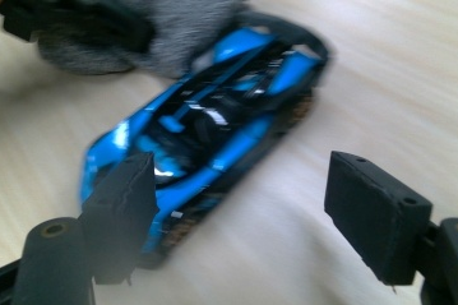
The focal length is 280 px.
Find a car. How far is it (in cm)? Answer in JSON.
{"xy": [213, 124], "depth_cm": 13.2}
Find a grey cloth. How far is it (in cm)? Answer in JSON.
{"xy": [189, 22], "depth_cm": 17.6}
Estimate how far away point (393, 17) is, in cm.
18.4
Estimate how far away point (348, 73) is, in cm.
16.8
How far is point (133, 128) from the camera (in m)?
0.141
